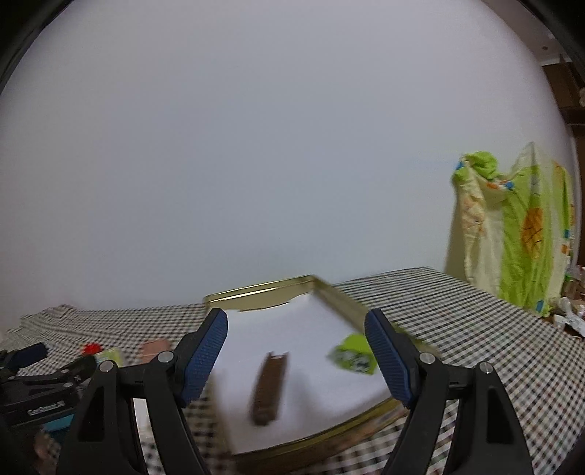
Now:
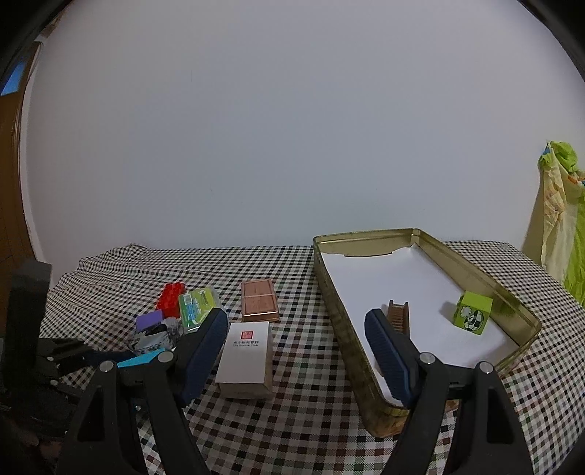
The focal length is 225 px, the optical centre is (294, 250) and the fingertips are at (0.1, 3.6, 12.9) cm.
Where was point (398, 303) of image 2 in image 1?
[278, 354]
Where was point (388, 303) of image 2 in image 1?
[266, 356]
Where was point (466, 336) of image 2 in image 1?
[356, 378]
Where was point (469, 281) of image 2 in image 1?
[361, 320]
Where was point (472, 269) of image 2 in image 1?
[360, 309]
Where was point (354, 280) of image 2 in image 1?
[244, 335]
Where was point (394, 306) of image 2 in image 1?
[273, 357]
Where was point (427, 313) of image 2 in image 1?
[312, 360]
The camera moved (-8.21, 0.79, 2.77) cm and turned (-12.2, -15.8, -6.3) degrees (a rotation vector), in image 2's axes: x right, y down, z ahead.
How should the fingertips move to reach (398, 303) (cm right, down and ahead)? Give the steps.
In image 1: (278, 354)
Lens distortion: too large to triangulate
Depth by eye ≈ 26.8 cm
Right of the camera ≈ 13.8 cm
Down from the camera ≈ 7.0 cm
Offset = (right, down, depth) - fingertips = (13.8, 7.0, 26.8) - (0.1, 3.6, 12.9) = (13.7, 3.4, 13.9) cm
If I closed now, would that point be between the fingertips? no
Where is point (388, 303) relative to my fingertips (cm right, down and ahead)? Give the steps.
In image 1: (266, 356)
Lens distortion: too large to triangulate
Depth by eye ≈ 27.3 cm
Right of the camera ≈ 12.4 cm
Down from the camera ≈ 7.0 cm
Offset = (right, down, depth) - fingertips = (12.4, 7.0, 27.3) - (0.1, 3.6, 12.9) = (12.3, 3.4, 14.4) cm
If I closed now, would that point be between the fingertips? no
